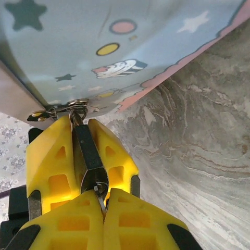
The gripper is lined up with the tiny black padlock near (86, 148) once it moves 0.8 cm left and 2.3 cm up.
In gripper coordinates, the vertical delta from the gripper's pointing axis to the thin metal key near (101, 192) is 0.8 cm up.
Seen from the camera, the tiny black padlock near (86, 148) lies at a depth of 9.1 cm.
